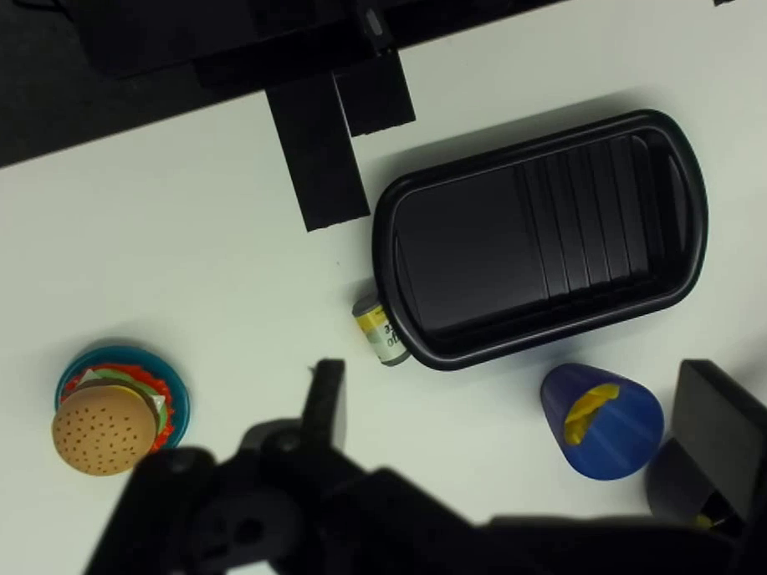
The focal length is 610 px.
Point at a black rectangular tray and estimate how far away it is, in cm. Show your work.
Position in the image: (471, 250)
Edge pixels: (376, 287), (705, 196)
Size in pixels = sqrt((705 - 376)**2 + (287 - 196)**2) = 341 px
Real size ~ 25.1 cm
Distance from the camera = focal length * real size / size in pixels = 610 * 25.1 / 341 = 44.9 cm
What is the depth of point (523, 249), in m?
0.485
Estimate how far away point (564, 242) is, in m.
0.487
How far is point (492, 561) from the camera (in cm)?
7.7
